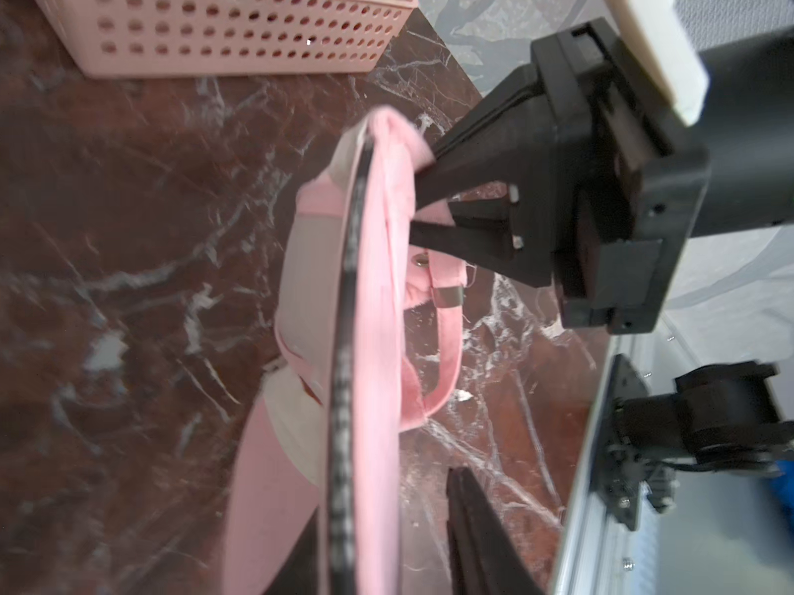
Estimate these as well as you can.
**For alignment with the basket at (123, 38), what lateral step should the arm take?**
Left 173 millimeters

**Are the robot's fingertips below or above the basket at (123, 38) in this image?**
Below

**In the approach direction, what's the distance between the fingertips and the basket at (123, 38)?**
188 millimeters

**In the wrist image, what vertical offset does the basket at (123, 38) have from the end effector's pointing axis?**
Up 128 millimeters

